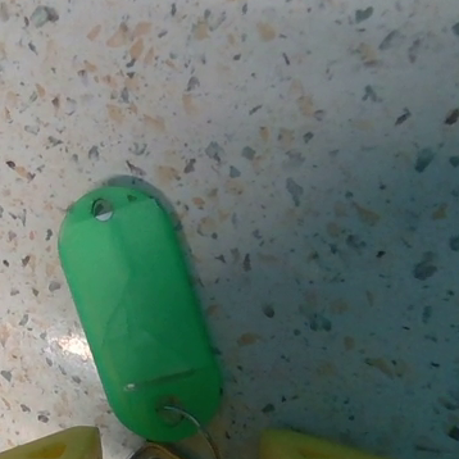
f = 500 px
(1) From which side should air be blown at the bright green plastic tag at (x=119, y=248) to move it toward the photo's middle, right or left?
1) right
2) left
Solution: 2
(2) Scanning the photo from its right edge to its left, does the centre come before or after the bright green plastic tag at (x=119, y=248)?
1) before
2) after
Solution: 1
